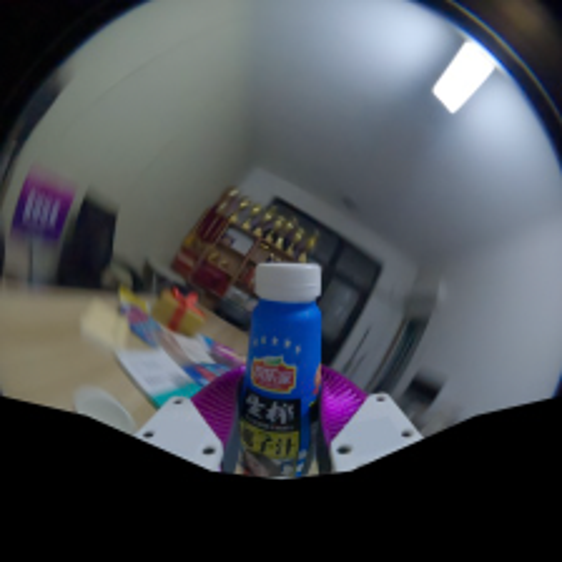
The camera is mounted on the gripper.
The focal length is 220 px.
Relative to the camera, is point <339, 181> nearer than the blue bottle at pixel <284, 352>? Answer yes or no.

no

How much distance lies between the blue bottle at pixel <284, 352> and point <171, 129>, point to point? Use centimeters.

215.2

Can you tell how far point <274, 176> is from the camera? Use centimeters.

364.4

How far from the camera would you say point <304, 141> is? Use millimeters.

2459

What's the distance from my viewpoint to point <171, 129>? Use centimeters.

141.1

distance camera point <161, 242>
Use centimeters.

254.2

